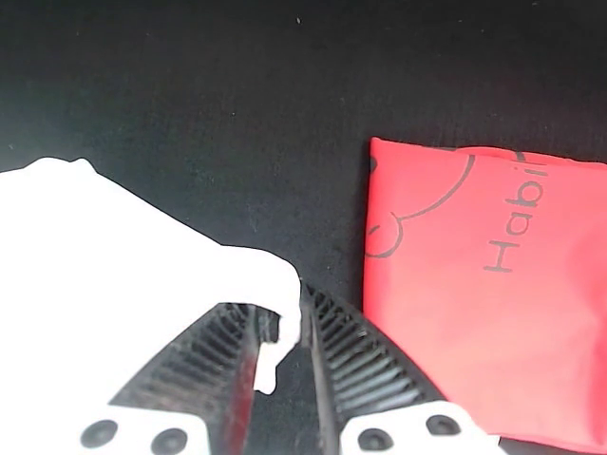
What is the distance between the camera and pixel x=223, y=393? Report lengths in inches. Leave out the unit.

3.4

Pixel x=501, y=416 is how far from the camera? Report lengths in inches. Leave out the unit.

8.6

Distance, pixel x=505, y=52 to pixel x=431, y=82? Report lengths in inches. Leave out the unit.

1.9

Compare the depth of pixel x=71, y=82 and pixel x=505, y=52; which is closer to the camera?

pixel x=71, y=82

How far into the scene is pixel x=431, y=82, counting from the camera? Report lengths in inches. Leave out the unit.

9.4

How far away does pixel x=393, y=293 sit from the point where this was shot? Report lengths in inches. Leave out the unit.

8.4

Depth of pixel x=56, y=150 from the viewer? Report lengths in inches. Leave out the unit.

8.2

